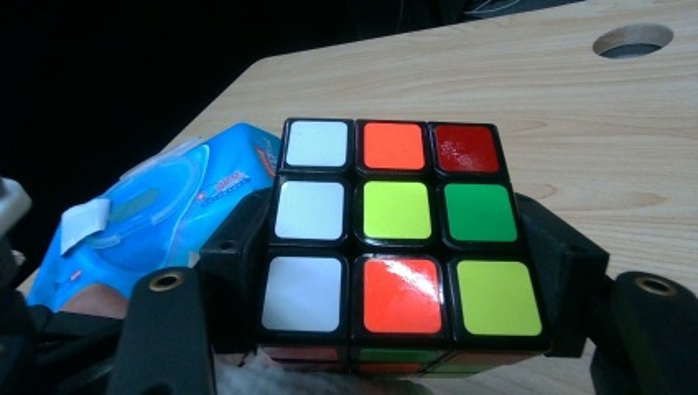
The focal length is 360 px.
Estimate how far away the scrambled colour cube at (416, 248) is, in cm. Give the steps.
Actual size ≈ 5.8 cm
Opposite edges: (269, 243), (528, 253)
Size in pixels = √((528 − 269)² + (253 − 243)²) = 259 px
Distance from the camera = focal length × actual size / size in pixels = 360 × 5.8 / 259 = 8.1 cm
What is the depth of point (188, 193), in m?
0.266
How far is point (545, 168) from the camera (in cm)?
23.2
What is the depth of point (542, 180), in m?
0.227
